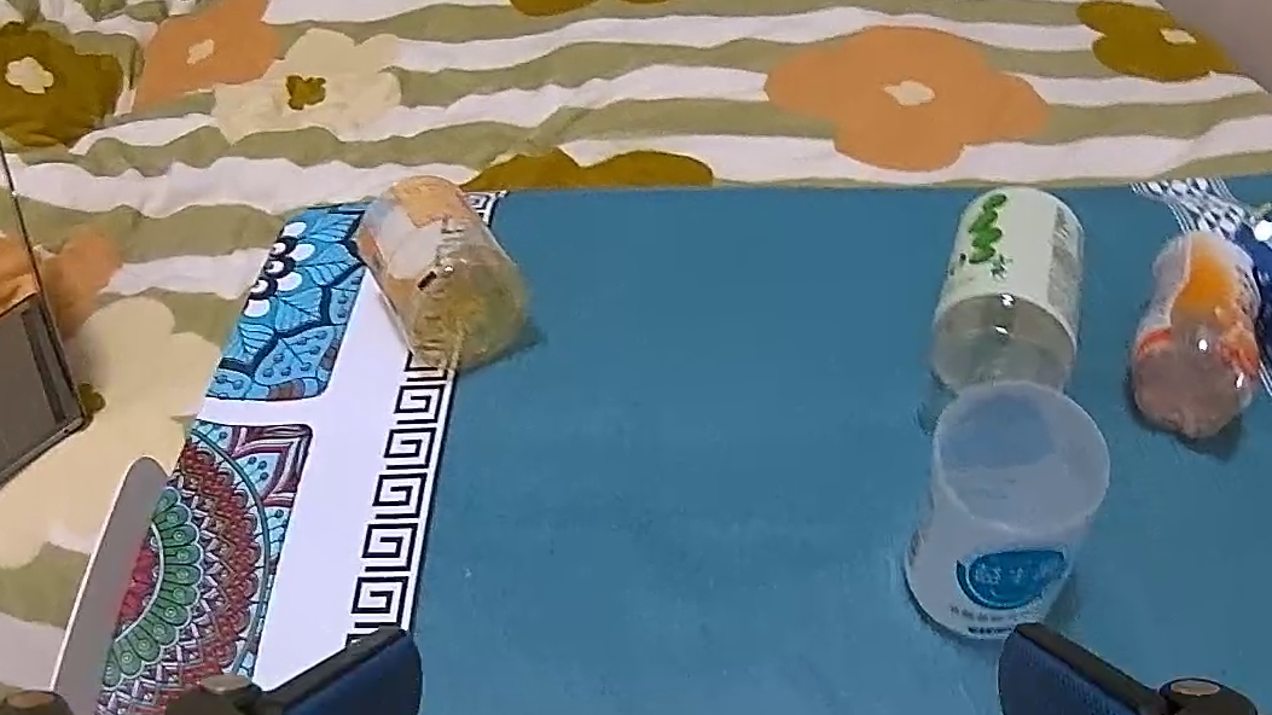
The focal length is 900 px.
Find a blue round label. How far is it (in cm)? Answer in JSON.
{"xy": [1014, 577], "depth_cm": 27.4}
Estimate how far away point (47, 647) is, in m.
0.542
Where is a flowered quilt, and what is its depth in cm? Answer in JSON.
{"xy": [848, 76], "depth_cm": 89.8}
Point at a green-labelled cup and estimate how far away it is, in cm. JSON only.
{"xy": [1011, 294], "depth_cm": 33.5}
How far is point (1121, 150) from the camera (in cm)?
80.6
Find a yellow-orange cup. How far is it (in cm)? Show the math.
Position in the image: (442, 268)
Opposite edges: (388, 302), (499, 243)
Span in the image = √((499 − 388)² + (302 − 243)²) = 126 px
Actual span ≈ 5.5 cm
Distance = focal length × actual span / span in the image = 900 × 5.5 / 126 = 39.3 cm
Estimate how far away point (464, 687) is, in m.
0.306
